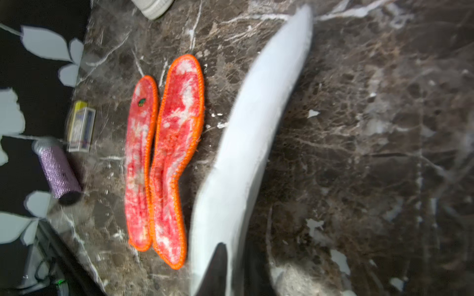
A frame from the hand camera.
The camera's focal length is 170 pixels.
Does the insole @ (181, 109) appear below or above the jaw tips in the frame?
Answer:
Above
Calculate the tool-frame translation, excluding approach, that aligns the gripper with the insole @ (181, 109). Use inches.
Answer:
Left 2.6 inches, then up 1.6 inches
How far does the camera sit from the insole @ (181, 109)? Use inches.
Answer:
8.1 inches
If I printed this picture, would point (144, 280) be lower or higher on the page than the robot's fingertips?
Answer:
Lower
